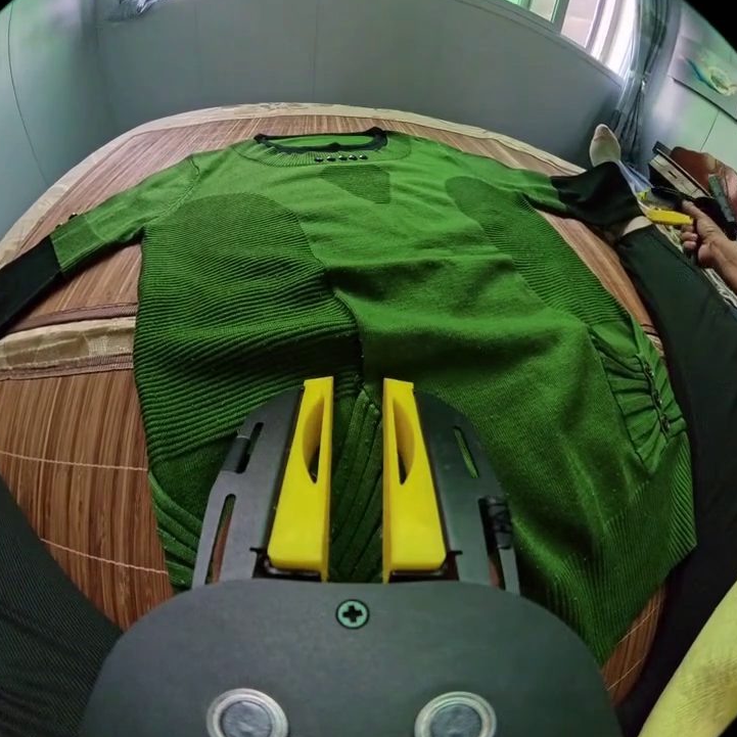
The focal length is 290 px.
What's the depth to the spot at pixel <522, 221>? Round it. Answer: Approximately 0.36 meters
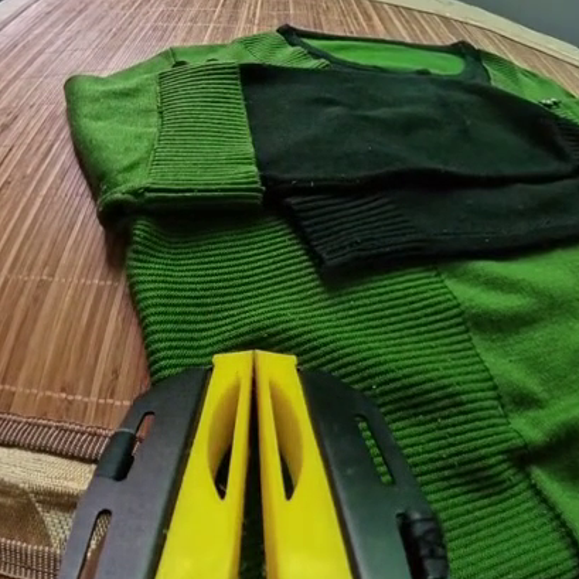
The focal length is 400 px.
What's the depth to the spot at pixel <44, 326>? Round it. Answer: Approximately 0.18 meters
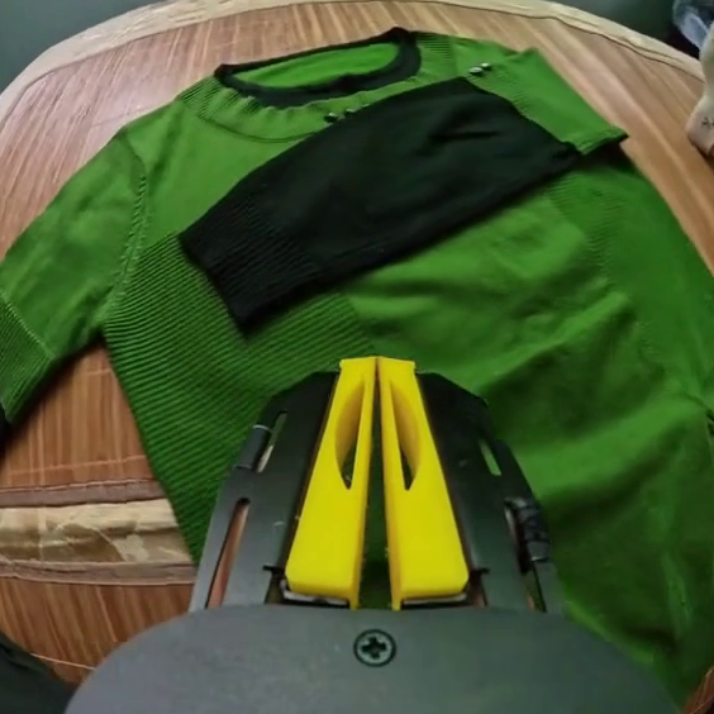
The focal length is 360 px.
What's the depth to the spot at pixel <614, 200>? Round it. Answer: Approximately 0.28 meters
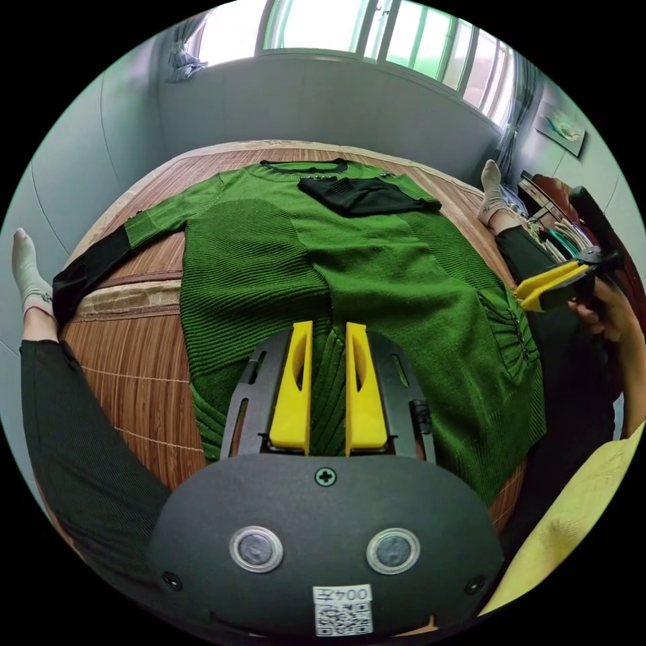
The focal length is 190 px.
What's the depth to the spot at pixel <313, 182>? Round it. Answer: Approximately 0.34 meters
